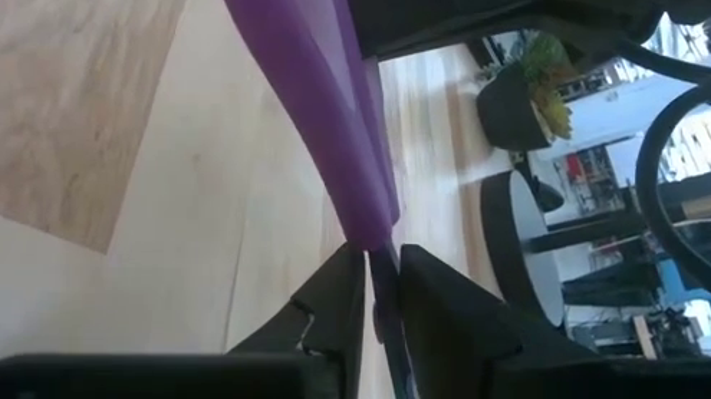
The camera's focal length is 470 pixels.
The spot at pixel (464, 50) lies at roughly 55.1 cm from the camera.
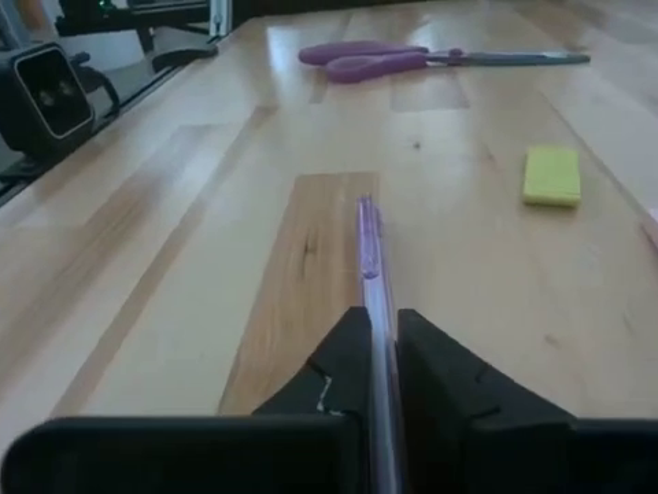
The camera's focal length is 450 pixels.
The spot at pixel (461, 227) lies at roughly 20.1 cm from the camera.
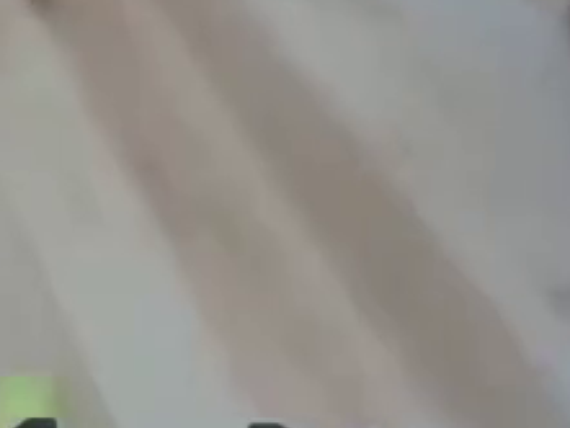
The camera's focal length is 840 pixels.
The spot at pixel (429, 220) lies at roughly 30.5 cm from the camera.
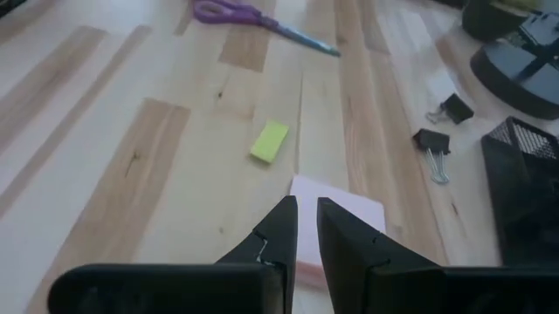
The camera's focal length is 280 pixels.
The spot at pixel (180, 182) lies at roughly 19.6 cm from the camera.
